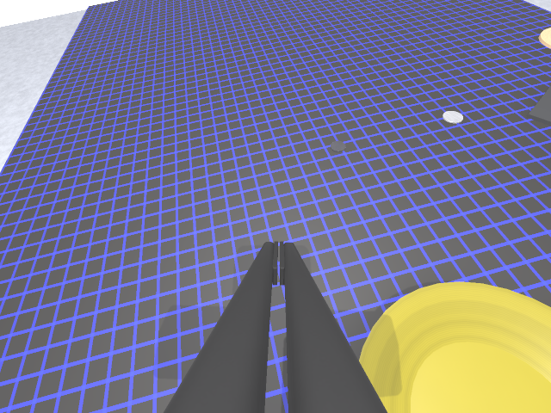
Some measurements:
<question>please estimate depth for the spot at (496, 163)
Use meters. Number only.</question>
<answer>0.290</answer>
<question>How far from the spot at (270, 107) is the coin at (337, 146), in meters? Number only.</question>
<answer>0.135</answer>
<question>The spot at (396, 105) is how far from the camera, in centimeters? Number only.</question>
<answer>36.5</answer>
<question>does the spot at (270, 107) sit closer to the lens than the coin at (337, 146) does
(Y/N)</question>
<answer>N</answer>
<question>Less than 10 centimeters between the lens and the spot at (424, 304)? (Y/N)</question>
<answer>N</answer>
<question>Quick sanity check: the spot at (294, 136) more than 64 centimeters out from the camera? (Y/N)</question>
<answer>N</answer>
